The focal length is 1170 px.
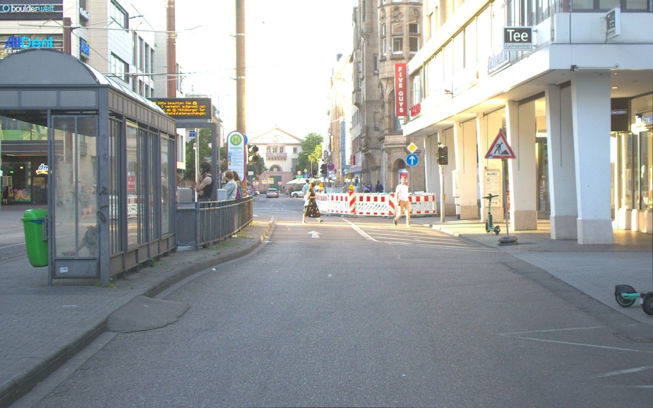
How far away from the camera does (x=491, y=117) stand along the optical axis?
143 ft

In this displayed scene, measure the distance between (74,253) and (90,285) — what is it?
1.53 feet

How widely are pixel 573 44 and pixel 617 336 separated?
16.3 meters

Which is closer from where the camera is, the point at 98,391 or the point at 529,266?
the point at 98,391

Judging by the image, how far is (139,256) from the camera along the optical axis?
1694 cm

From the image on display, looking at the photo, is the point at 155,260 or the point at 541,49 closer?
the point at 155,260

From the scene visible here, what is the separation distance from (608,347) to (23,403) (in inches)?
234

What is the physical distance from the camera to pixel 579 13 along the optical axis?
2774 centimetres

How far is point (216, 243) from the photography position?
24.5 metres

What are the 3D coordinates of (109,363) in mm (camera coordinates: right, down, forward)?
(-1770, 1340, 9605)

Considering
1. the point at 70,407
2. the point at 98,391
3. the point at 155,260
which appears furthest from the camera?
the point at 155,260

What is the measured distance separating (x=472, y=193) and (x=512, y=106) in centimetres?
968

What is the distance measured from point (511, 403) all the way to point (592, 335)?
427 cm

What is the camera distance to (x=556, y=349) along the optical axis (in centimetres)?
1118

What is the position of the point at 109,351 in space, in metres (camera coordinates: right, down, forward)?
(-1.94, 1.35, 10.49)

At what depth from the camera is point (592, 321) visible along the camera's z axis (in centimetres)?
1359

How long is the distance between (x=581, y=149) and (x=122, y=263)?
19063 mm

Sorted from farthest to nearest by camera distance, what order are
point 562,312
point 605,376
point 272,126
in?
1. point 272,126
2. point 562,312
3. point 605,376

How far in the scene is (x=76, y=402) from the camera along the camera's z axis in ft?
26.5

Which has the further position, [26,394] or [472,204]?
[472,204]

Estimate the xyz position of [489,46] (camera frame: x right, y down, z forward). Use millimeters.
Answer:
(5781, -5334, 40747)

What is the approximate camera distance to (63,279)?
1527 cm

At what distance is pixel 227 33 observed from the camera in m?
46.8
